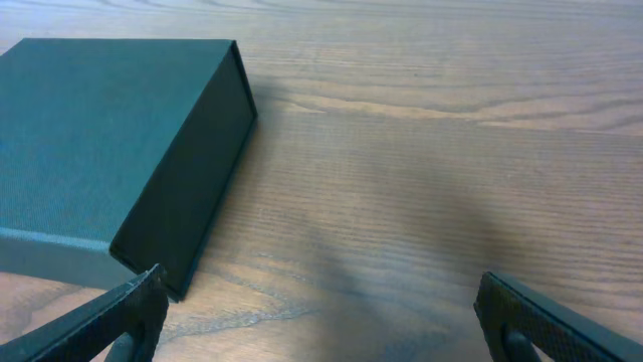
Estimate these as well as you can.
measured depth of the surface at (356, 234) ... 23 cm
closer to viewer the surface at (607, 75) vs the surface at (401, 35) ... the surface at (607, 75)
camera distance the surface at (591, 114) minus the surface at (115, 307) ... 21 cm
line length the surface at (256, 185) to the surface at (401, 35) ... 26 cm
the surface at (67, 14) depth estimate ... 51 cm
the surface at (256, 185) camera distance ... 27 cm
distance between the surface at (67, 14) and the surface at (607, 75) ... 72 cm
